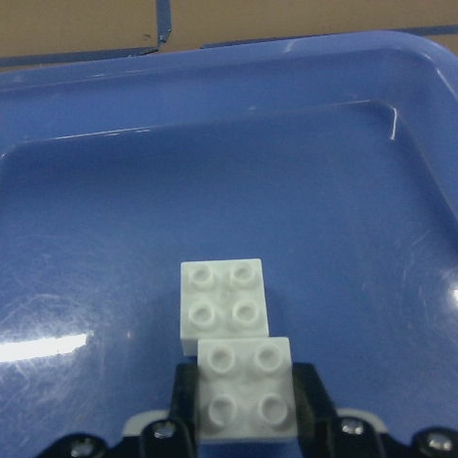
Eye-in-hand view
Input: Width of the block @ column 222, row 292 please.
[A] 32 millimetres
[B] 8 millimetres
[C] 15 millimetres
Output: [A] 32 millimetres
